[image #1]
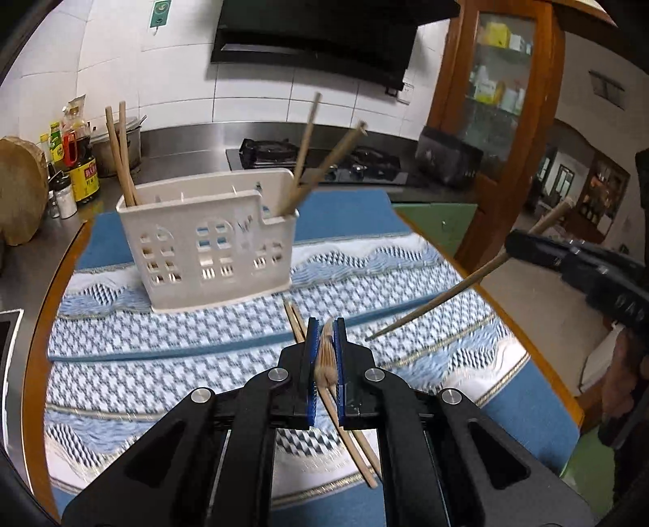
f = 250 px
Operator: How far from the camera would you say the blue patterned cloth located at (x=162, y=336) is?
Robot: That's 23.1 cm.
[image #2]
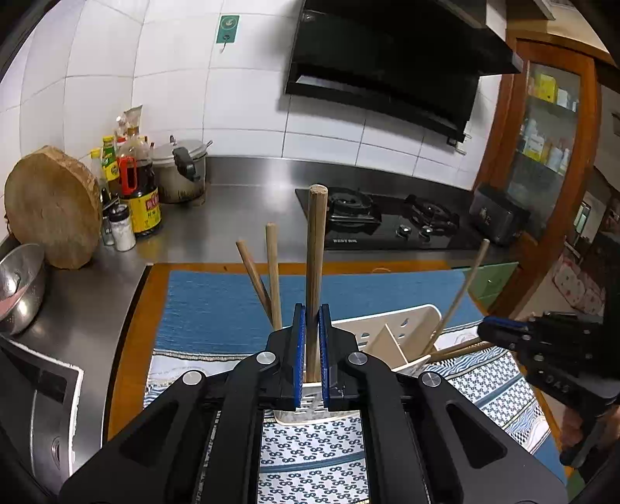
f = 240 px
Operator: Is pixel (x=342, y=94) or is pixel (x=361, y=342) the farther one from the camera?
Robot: Pixel (x=342, y=94), it's more distant.
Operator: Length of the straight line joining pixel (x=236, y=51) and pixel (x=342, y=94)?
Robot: The distance is about 44.3 cm.
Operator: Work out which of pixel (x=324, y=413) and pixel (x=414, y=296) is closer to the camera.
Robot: It's pixel (x=324, y=413).
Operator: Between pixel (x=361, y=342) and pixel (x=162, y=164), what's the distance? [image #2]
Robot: approx 71.4 cm
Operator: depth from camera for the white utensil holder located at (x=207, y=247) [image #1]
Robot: 23.3 cm, roughly.
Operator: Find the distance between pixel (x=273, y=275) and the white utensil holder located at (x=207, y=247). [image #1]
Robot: Approximately 9.8 cm.
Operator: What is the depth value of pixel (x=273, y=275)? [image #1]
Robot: It's roughly 30.8 cm from the lens.
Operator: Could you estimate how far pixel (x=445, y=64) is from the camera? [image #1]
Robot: Depth: 99.2 cm.
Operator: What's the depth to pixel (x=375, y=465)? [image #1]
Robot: Its depth is about 16.8 cm.
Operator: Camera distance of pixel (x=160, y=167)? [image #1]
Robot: Somewhere near 69.2 cm.
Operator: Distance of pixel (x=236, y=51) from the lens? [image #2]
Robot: Close to 61.7 cm.
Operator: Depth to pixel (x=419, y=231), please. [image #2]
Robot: The camera is 83.8 cm from pixel (x=419, y=231).
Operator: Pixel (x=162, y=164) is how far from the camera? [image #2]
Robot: Roughly 58.9 cm from the viewpoint.
